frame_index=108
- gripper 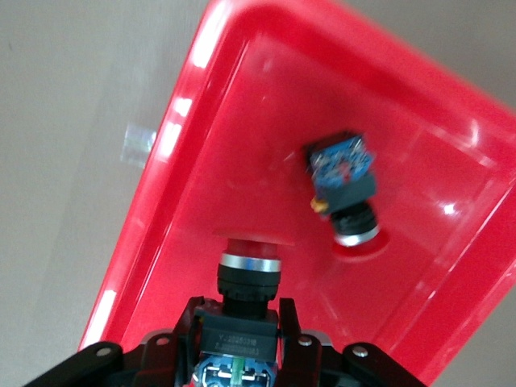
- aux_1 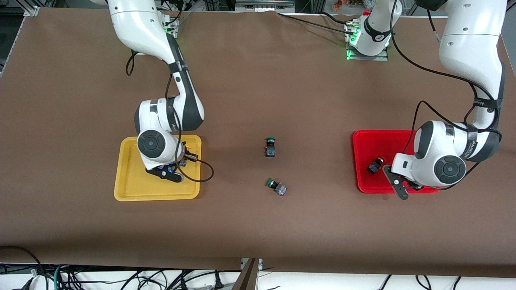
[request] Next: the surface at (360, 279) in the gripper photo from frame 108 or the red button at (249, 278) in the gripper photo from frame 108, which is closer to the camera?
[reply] The red button at (249, 278) in the gripper photo from frame 108.
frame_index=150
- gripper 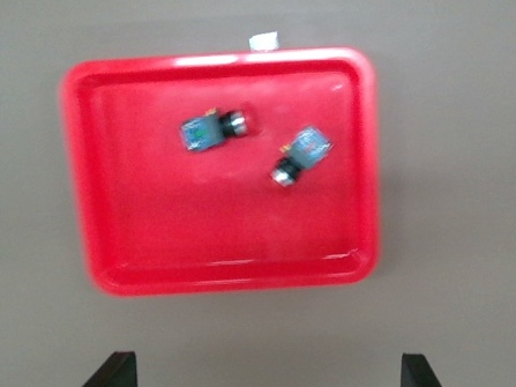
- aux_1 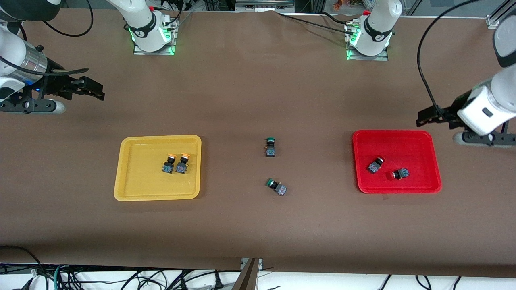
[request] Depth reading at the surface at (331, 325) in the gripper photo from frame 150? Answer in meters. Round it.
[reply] 0.55 m.
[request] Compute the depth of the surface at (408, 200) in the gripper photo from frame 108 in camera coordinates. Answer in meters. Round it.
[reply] 0.22 m.
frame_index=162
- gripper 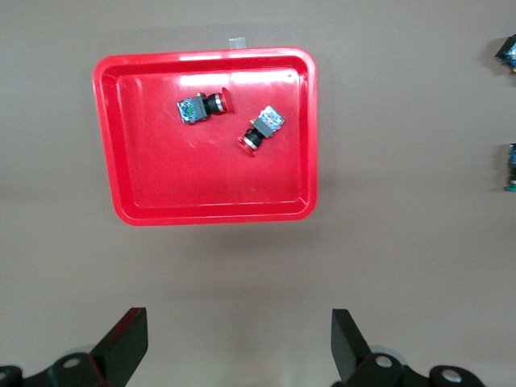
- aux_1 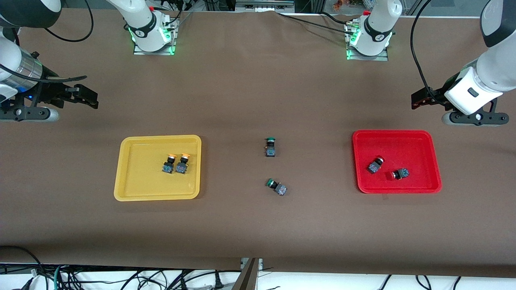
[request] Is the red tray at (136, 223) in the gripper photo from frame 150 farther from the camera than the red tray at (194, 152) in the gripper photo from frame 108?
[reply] Yes.
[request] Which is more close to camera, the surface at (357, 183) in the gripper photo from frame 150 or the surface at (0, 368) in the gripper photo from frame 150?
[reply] The surface at (357, 183) in the gripper photo from frame 150.
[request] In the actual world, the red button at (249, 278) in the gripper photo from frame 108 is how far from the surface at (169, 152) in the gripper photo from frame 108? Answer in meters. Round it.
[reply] 0.08 m.
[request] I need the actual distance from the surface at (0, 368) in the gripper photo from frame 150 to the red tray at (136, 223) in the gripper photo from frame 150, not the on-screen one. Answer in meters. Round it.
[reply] 0.27 m.
